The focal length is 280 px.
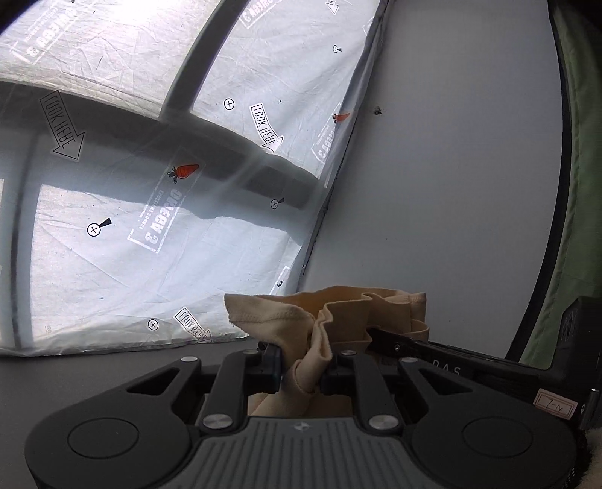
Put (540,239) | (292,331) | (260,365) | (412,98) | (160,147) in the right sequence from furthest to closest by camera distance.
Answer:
(412,98), (540,239), (160,147), (292,331), (260,365)

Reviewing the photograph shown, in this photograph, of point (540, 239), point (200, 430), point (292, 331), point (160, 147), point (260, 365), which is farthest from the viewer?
point (540, 239)

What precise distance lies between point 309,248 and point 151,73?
0.730 meters

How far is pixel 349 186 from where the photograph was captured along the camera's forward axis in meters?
0.915

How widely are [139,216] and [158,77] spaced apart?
0.292m

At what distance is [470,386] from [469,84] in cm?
99.7

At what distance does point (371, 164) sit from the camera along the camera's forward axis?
86.6cm

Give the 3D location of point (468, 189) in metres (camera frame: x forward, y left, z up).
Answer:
(0.677, -0.483, 0.240)

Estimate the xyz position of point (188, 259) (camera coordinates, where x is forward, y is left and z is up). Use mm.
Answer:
(639, 269, 33)

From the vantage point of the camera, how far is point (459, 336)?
687mm

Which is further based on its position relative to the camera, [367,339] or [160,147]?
[160,147]

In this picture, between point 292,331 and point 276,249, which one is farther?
point 276,249

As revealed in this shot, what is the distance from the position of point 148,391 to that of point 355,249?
0.863m

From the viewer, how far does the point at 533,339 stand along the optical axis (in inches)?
22.02

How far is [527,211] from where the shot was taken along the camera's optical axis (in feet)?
1.871

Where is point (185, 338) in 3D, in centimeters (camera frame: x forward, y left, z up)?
(70.3, 31.1, -17.6)

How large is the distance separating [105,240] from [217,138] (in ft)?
1.071

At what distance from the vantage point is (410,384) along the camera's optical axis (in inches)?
3.11

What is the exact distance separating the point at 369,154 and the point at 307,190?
258 mm

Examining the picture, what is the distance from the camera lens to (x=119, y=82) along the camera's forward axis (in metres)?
0.349

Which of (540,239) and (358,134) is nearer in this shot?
(540,239)

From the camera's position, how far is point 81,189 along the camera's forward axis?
14.82 inches

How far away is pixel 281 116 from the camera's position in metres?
0.671
